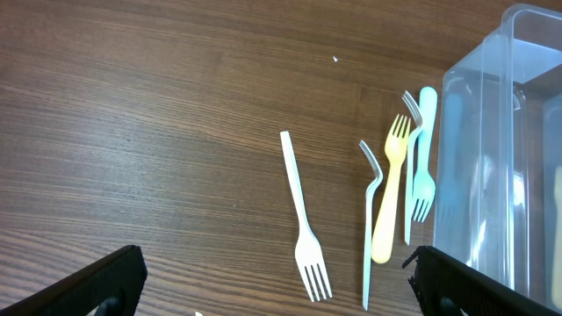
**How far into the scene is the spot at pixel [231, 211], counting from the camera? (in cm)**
Looks like 28.1 centimeters.

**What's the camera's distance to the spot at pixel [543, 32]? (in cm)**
About 27.7 centimeters.

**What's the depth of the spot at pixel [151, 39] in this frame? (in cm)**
That's 31.0 centimeters.

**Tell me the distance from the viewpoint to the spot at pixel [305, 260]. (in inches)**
Approximately 10.9 inches.

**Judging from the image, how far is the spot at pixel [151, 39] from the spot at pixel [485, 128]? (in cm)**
Just about 35.4 centimeters.

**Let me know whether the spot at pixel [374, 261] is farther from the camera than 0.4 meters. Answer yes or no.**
No

